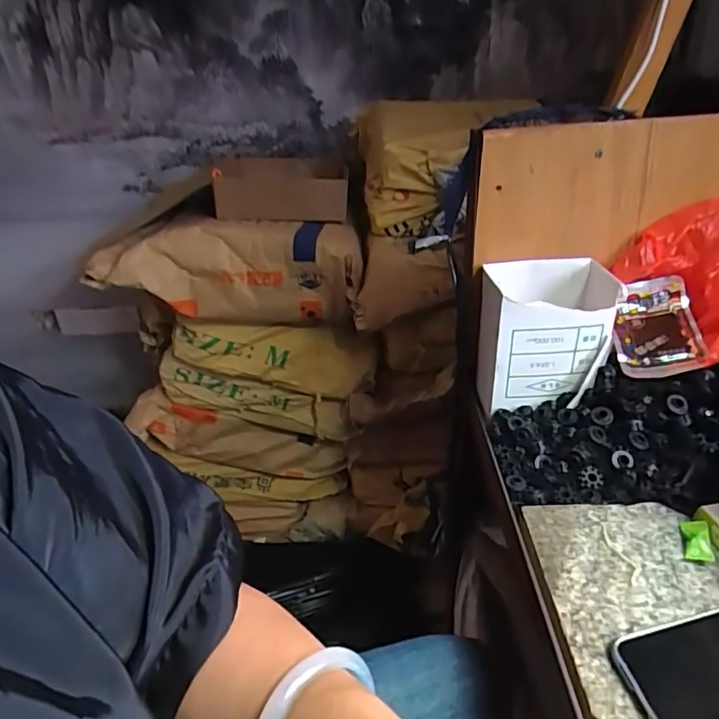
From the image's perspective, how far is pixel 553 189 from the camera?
52.2 cm

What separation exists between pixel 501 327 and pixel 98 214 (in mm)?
1442

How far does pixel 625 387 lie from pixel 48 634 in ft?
1.610

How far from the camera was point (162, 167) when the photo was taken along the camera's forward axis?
57.86 inches

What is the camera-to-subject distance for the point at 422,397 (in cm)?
115.1

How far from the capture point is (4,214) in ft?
5.037

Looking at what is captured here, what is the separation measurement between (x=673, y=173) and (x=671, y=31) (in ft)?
0.418

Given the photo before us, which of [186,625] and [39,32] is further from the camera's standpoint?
[39,32]

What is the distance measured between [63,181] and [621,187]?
1.529 m

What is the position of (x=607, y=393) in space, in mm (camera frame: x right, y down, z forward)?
(244, 33, 505)

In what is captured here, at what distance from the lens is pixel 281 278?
1.015m

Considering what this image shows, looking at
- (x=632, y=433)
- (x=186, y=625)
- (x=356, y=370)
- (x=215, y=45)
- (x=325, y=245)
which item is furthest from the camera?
(x=215, y=45)

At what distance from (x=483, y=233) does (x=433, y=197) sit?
1.491ft

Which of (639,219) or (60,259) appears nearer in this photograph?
(639,219)

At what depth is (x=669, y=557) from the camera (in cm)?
38.5

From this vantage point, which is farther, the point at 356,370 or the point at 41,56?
the point at 41,56

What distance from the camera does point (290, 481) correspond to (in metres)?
1.349

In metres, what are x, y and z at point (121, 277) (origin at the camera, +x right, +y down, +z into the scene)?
(-0.463, -0.160, 1.001)

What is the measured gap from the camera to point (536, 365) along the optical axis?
0.530 metres

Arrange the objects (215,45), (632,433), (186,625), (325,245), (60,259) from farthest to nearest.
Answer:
1. (60,259)
2. (215,45)
3. (325,245)
4. (632,433)
5. (186,625)

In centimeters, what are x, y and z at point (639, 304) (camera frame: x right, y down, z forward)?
(29.4, -5.8, 53.9)

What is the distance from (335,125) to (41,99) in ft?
2.647

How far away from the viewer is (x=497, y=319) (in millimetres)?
504
